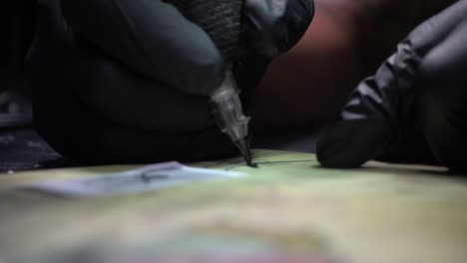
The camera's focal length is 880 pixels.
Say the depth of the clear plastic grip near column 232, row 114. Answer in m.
0.277m

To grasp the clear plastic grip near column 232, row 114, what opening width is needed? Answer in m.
0.009m

